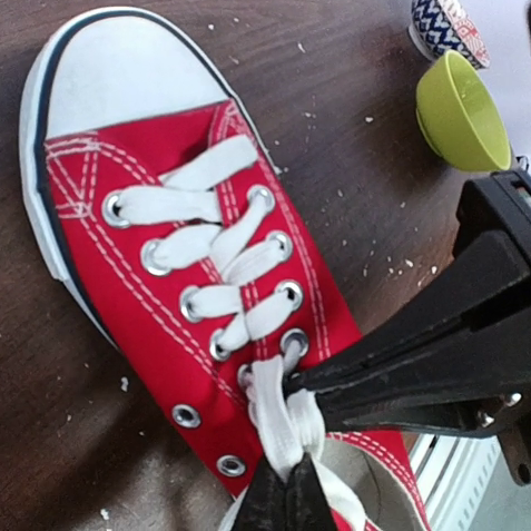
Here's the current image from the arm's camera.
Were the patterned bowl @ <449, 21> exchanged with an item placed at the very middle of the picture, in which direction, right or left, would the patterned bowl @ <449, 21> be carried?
Left
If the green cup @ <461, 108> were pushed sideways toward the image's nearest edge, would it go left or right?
Right
